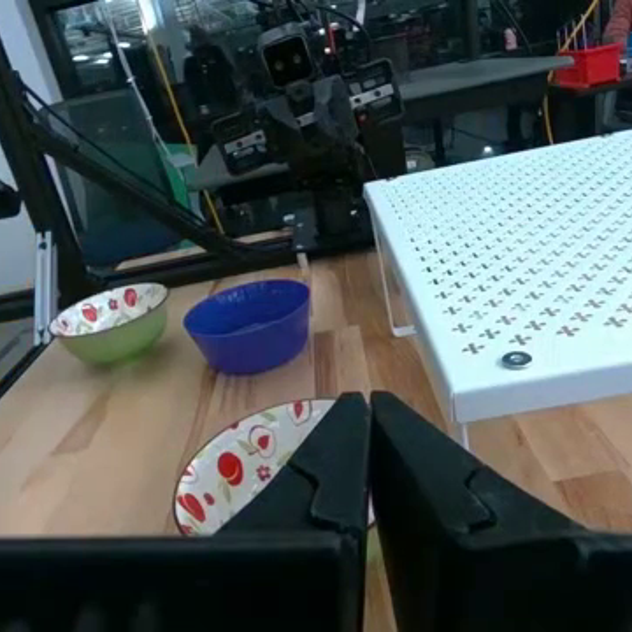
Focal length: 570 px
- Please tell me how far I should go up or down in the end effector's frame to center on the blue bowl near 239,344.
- 13 centimeters down
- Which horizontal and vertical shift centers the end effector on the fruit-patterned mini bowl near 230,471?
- 6 centimeters to the left, then 14 centimeters down
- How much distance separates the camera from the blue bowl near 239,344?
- 48 centimeters
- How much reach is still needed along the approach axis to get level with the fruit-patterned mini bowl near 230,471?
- 17 centimeters
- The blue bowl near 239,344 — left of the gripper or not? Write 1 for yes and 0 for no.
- 1
